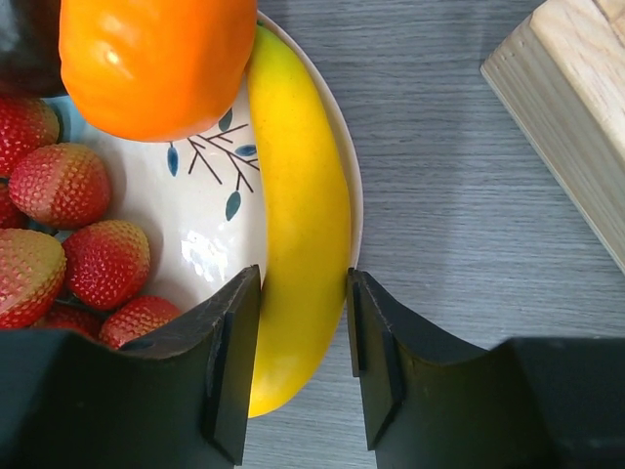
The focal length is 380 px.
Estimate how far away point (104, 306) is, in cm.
15.6
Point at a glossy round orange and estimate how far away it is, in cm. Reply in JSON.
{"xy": [156, 59], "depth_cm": 10.9}
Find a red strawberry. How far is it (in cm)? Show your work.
Position in the image: (103, 259)
Edge pixels: (104, 221), (111, 309)
Size in the image = √((111 - 104)² + (309 - 221)²) = 88 px
True size ≈ 3.7 cm
Distance from the camera = focal length · true size / size in the image = 380 · 3.7 / 88 = 16.0 cm
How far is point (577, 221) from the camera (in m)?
0.163
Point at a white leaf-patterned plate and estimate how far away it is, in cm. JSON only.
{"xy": [210, 234], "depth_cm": 17.9}
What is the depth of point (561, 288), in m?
0.168
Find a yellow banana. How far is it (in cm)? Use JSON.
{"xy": [298, 176], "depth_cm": 13.6}
